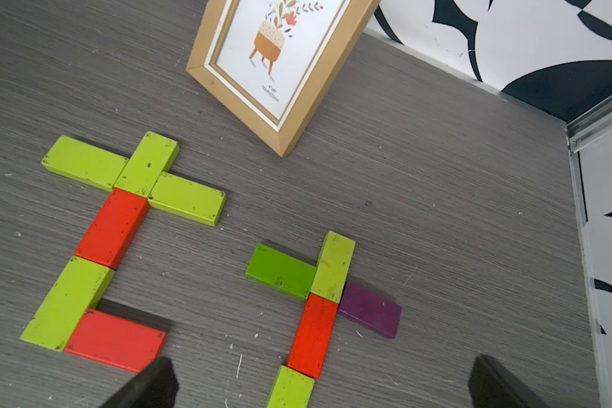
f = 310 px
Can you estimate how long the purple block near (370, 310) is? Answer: Roughly 5.8cm.
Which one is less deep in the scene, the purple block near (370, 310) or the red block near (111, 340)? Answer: The red block.
